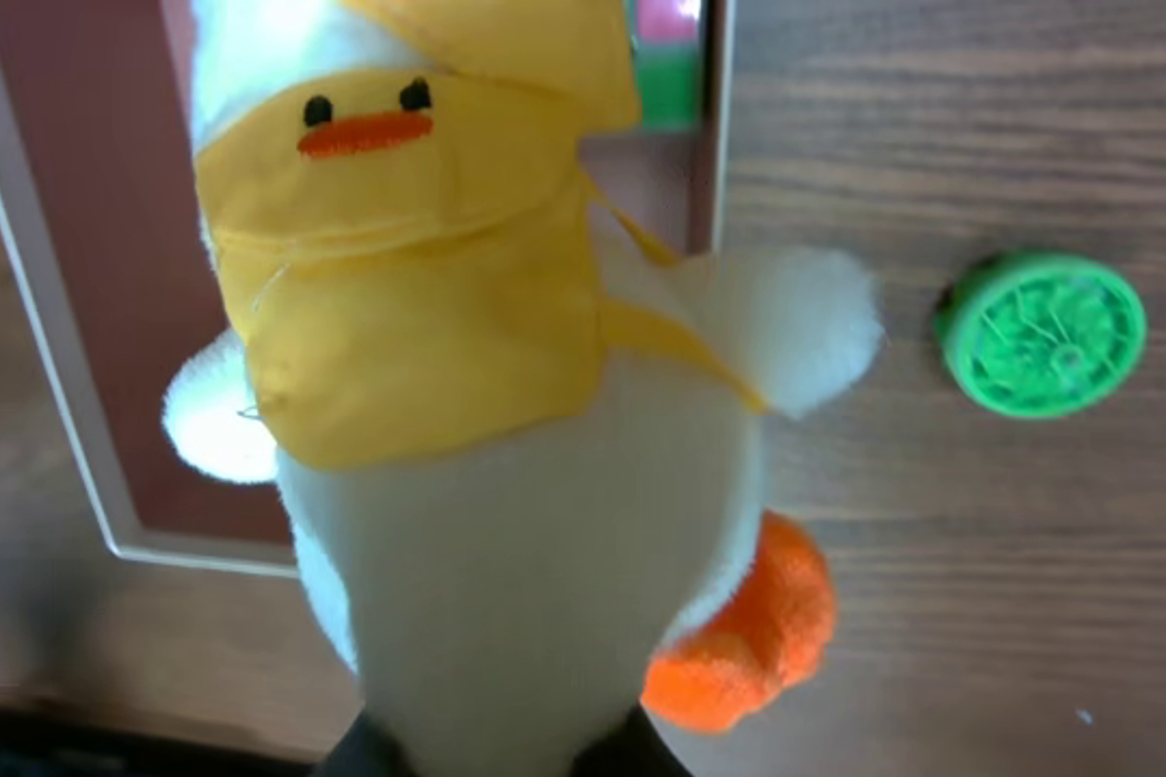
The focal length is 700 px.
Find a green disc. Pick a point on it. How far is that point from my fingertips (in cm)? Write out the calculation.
Where the fingertips would meet: pixel (496, 645), depth ≈ 9.5 cm
Green disc: pixel (1039, 321), depth ≈ 21.2 cm
Ahead = object depth − fingertip depth = 21.2 − 9.5 = 11.7 cm
Right of the fingertips ≈ 16.5 cm
Down from the fingertips ≈ -5.5 cm
Straight-line distance = √(ahead² + right² + down²) = √(11.7² + 16.5² + (-5.5)²) = 21.0 cm
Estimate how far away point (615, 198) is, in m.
0.24
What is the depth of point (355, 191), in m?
0.07
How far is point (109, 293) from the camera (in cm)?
22.7
